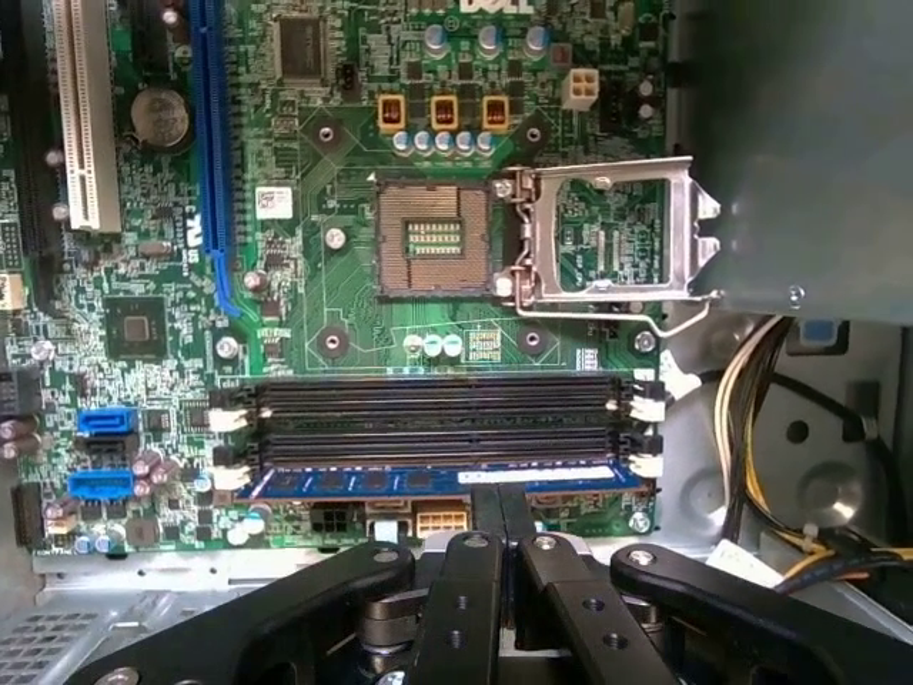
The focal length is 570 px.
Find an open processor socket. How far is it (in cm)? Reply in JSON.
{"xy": [435, 237], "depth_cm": 20.8}
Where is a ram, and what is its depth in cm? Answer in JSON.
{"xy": [401, 478], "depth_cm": 19.6}
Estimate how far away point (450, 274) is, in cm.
20.9
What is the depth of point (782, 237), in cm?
15.5
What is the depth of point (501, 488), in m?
0.164
